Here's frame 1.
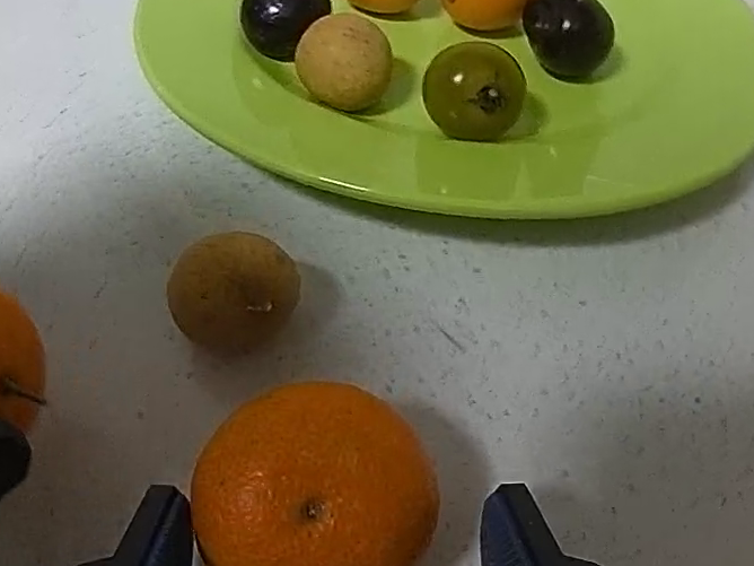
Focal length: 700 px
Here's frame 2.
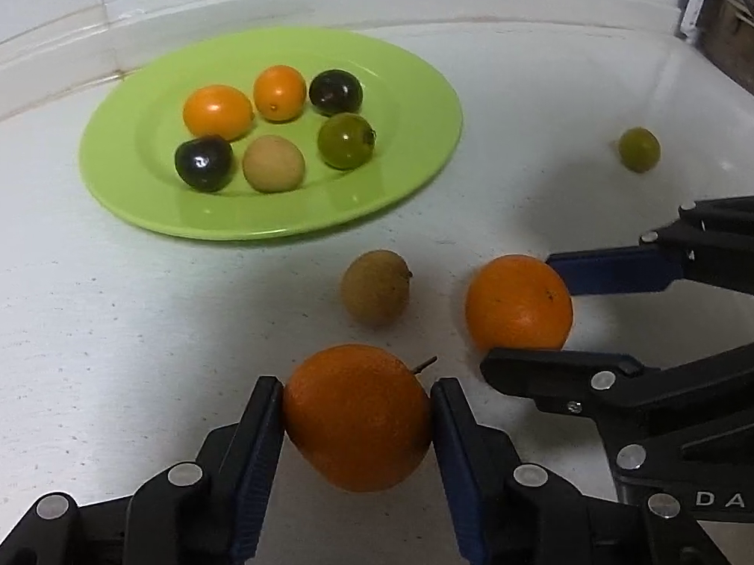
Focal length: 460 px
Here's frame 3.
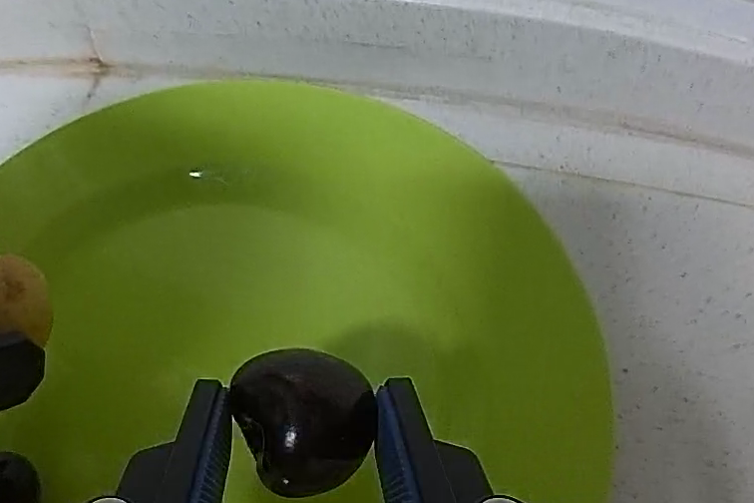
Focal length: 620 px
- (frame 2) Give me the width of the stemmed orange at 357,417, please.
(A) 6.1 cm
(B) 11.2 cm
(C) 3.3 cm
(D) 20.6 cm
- (C) 3.3 cm
